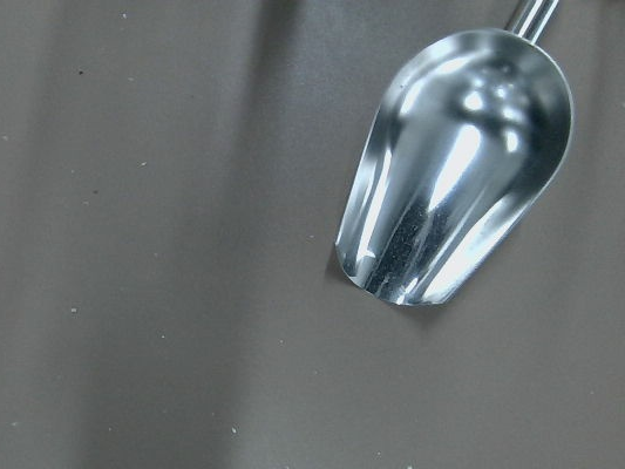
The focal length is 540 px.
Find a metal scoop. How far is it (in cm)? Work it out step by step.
Position in the image: (467, 143)
Edge pixels: (377, 111), (547, 182)
Size in the image = √((547 - 377)² + (182 - 111)²) = 184 px
Physical size ≈ 9.3 cm
Distance from the camera = focal length × physical size / size in the image = 540 × 9.3 / 184 = 27.3 cm
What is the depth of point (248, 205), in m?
0.315
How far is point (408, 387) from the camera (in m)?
0.307
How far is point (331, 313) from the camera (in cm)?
31.0
